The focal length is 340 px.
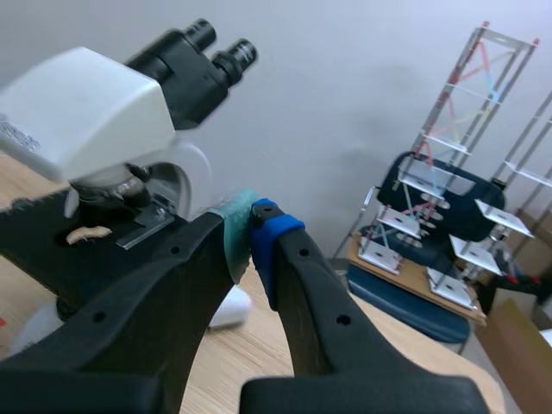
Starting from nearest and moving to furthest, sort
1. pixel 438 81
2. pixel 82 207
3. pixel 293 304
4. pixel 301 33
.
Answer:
pixel 293 304
pixel 82 207
pixel 301 33
pixel 438 81

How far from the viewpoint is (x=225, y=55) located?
329 mm

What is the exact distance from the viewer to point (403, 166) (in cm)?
114.9

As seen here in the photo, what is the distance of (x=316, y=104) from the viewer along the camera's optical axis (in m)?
1.31

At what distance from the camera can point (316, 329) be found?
6.5cm

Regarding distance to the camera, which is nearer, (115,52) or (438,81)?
(115,52)

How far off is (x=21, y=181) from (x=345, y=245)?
1.31 meters

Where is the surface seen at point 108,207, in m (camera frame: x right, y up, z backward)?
(-0.163, -0.002, -0.316)

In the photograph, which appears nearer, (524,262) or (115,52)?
(115,52)

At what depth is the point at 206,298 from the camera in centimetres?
10.0

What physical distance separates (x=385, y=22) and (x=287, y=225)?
1318mm

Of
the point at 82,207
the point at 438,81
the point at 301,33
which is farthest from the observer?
the point at 438,81

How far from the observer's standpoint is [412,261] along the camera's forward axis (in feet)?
4.37

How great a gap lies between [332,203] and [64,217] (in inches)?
52.07

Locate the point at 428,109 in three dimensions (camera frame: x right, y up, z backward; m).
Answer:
(0.607, 0.398, -1.387)

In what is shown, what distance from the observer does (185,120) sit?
0.30m

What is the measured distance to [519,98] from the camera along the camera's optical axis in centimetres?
127.6

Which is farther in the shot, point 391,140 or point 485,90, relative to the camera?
point 391,140

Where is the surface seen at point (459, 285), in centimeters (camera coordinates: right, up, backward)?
(66.9, -30.4, -126.0)

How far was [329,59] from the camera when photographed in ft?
4.02

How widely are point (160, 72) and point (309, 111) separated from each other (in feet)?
3.56

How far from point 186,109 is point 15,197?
1.518 feet

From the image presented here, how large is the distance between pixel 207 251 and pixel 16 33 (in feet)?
4.83
